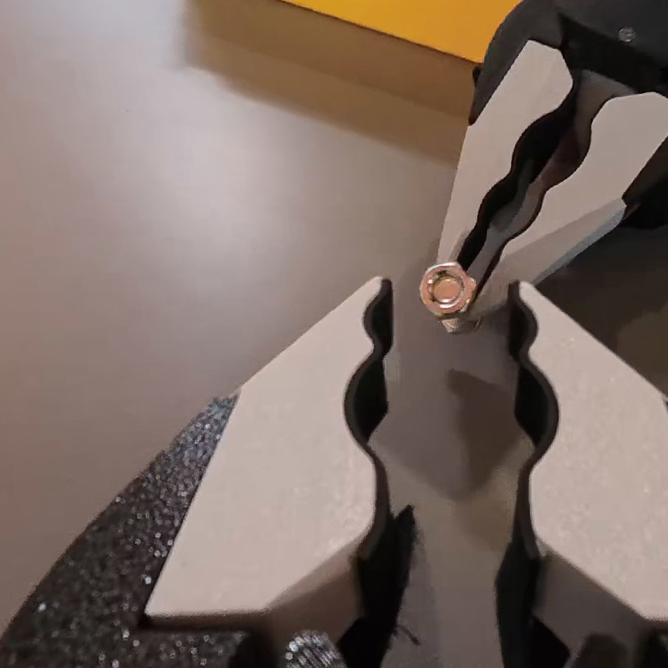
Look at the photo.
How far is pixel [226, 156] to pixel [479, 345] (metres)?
0.159 metres
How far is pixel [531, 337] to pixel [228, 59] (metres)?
0.311 metres
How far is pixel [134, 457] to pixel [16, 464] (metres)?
0.031 metres
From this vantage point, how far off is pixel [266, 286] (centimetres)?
23.9 centimetres
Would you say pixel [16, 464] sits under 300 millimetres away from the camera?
yes
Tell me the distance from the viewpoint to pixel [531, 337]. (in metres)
0.107 metres
